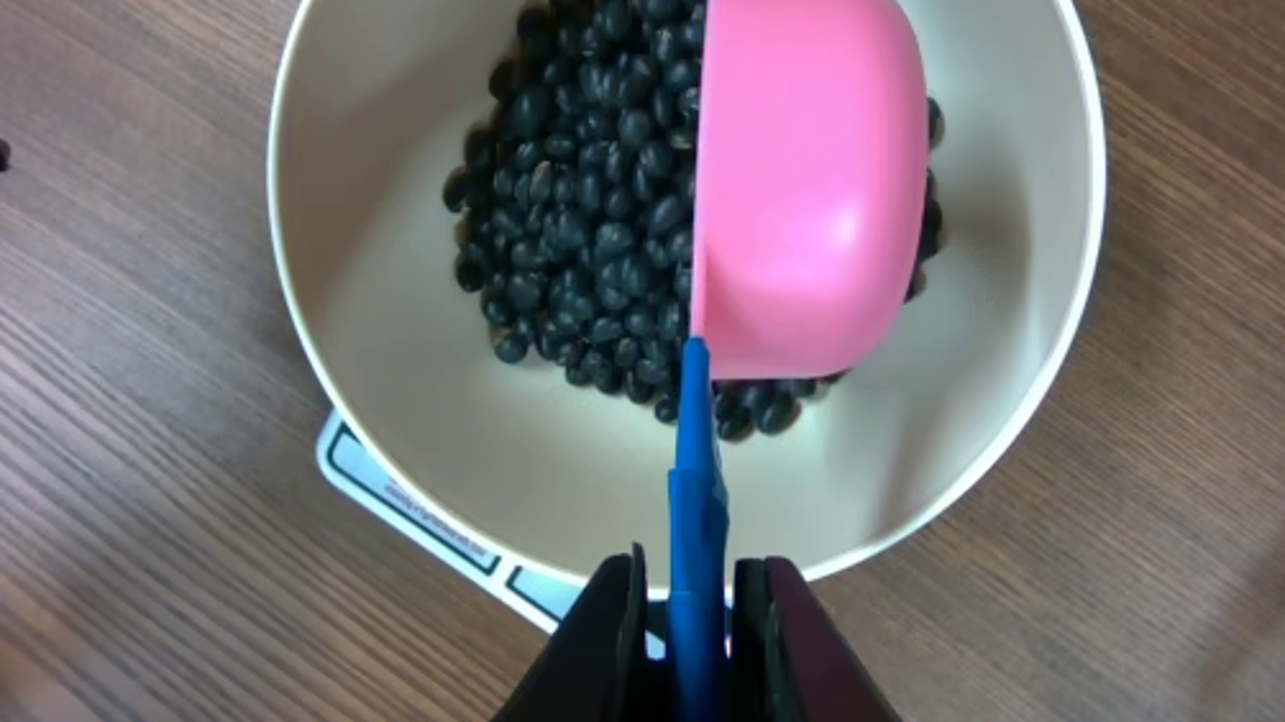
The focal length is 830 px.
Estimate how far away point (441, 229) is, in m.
0.221
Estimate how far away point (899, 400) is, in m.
0.201
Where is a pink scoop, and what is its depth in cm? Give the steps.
Pixel: (810, 170)
Edges: (697, 163), (922, 177)
Apparent span = √((922 − 697)² + (177 − 163)²) = 225 px
Real span ≈ 4.0 cm
Depth = focal length × real span ÷ apparent span = 830 × 4.0 ÷ 225 = 14.8 cm
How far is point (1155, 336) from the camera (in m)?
0.253
